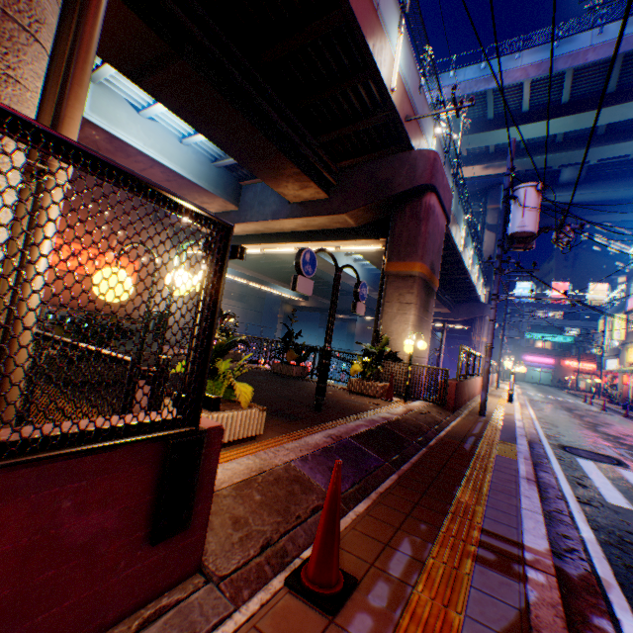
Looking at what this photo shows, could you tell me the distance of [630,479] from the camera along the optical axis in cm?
673

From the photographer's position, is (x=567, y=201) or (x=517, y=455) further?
(x=567, y=201)

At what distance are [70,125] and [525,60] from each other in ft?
114

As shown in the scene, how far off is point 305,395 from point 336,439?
149 inches

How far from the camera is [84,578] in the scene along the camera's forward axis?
1.52 metres

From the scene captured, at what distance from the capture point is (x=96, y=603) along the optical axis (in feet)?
5.17

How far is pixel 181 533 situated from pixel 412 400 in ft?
37.9

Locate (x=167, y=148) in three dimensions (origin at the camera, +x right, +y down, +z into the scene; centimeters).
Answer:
(-612, -689, 1302)

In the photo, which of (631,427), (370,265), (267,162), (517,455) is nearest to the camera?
(517,455)

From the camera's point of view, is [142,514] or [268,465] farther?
[268,465]

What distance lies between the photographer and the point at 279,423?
543 centimetres

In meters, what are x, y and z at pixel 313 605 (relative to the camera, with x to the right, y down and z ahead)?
(-0.02, 1.86, 2.04)

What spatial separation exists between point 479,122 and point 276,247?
25.9 metres

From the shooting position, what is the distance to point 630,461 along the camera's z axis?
8.37 m

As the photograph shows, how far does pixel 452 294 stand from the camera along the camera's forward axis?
36.8 metres

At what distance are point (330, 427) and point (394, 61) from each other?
10.5 metres

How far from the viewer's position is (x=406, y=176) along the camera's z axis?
11.9 meters

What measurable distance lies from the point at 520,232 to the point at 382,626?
11.5 m

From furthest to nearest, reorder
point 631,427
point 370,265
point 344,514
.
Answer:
point 370,265, point 631,427, point 344,514

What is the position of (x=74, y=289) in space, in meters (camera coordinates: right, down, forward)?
(-13.14, -1.48, 17.20)

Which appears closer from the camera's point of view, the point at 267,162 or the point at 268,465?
the point at 268,465

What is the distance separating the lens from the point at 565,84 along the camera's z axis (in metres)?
24.9

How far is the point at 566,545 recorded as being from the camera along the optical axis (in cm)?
363
